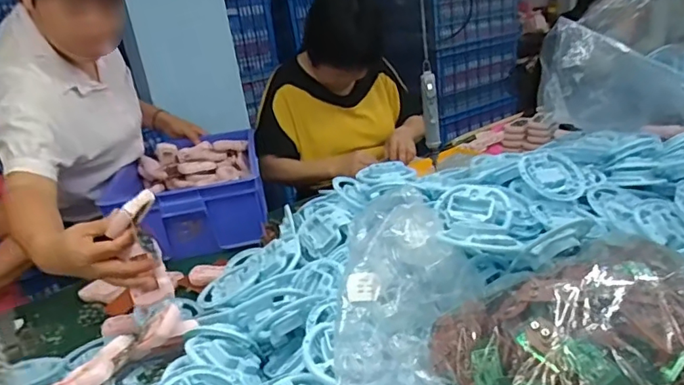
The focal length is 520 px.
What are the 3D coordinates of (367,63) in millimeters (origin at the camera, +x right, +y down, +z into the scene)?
(68, -321, 1345)

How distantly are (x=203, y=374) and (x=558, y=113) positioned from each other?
0.961m

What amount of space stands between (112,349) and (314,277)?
27.1cm

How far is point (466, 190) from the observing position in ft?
2.315

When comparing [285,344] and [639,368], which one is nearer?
[639,368]

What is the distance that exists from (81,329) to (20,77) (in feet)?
1.540

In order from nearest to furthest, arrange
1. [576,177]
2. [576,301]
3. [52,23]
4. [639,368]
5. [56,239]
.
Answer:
[639,368] < [576,301] < [56,239] < [576,177] < [52,23]

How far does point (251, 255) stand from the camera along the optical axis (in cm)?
88.6

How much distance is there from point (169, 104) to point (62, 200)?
4.876ft

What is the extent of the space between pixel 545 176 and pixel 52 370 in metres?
0.775

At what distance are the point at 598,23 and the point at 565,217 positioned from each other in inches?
28.86

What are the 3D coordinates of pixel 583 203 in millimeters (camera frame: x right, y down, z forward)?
(376, 18, 794)

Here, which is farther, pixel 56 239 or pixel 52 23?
pixel 52 23

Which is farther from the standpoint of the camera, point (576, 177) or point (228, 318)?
point (576, 177)

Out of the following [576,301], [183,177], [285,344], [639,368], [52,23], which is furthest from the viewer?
[183,177]

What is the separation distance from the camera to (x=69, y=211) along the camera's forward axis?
115.2 centimetres

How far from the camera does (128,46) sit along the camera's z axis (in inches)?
94.94

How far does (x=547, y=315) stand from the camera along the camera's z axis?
0.481 metres

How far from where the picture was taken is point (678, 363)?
1.426 ft

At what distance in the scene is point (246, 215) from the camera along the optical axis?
1114 mm

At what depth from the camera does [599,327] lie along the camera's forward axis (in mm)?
447

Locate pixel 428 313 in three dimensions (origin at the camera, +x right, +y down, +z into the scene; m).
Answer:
(0.103, 0.144, 0.606)

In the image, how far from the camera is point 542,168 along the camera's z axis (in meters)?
0.792
